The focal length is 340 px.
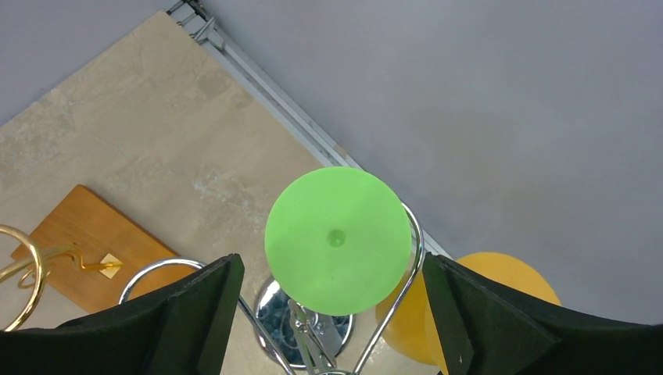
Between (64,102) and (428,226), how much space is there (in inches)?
22.94

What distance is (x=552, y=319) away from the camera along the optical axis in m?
0.07

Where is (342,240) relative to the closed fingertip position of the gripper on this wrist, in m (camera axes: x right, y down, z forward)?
(0.004, -0.001, 0.027)

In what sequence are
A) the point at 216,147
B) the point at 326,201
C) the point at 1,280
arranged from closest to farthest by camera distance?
the point at 326,201
the point at 1,280
the point at 216,147

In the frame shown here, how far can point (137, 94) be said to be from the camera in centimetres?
51.0

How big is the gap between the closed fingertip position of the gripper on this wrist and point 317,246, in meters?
0.03

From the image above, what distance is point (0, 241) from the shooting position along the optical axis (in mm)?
454

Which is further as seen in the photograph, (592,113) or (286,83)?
(286,83)

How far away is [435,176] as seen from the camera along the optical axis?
41.9cm

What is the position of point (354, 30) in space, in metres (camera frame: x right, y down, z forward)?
(0.016, -0.157, 0.328)

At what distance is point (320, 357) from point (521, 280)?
358 millimetres

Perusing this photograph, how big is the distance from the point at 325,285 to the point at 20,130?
1.841 ft

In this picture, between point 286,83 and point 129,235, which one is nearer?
point 129,235

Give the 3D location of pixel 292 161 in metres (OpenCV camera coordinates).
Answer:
(-0.070, -0.048, 0.525)

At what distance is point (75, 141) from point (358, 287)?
0.52 meters

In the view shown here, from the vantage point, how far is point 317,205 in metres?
0.18

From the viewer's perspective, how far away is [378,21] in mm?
295

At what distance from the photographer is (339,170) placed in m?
0.18

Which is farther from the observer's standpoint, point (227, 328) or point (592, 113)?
point (592, 113)

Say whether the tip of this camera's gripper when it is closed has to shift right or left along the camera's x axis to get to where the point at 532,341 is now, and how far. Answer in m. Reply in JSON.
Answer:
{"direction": "right", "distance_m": 0.042}

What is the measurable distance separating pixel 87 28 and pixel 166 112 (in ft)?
0.48

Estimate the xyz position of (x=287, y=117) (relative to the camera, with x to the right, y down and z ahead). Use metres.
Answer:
(-0.082, -0.121, 0.552)

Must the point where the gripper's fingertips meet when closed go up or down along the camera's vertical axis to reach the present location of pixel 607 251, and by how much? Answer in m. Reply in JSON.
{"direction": "down", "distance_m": 0.025}

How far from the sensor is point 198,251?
1.588ft

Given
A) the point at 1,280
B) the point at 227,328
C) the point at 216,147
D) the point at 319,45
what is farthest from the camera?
the point at 216,147

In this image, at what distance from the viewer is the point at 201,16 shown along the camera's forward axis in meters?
0.56

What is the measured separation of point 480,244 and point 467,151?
7.06 inches
